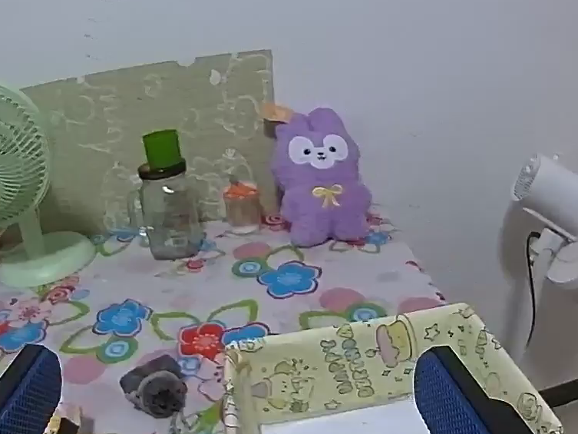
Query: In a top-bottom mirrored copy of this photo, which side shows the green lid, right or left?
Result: left
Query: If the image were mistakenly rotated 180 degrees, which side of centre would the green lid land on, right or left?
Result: right
